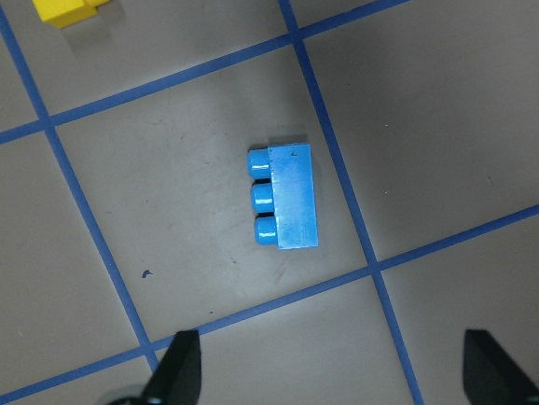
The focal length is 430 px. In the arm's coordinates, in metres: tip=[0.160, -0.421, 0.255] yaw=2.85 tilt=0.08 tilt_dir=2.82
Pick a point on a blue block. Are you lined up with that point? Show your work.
Blue block: pixel (286, 197)
Spot straight below the gripper: (295, 217)
Gap right in the picture ≈ -0.008 m
Gap up in the picture ≈ 0.019 m
Picture right, in the arm's axes = (cos(yaw), sin(yaw)) = (cos(2.85), sin(2.85)) = (-0.958, 0.287)
Picture up, in the arm's axes = (-sin(yaw), cos(yaw)) = (-0.287, -0.958)
Move = gap right * picture right + gap up * picture up = -0.008 * (-0.958, 0.287) + 0.019 * (-0.287, -0.958) = (0.002, -0.020) m
Target = tip + move = (0.160, -0.421) + (0.002, -0.020) = (0.162, -0.441) m
Distance to move = sqrt(0.002^2 + (-0.020)^2) = 0.02010 m
Lined up (within 0.02 m)? 0.02010 >= 0.02, so no
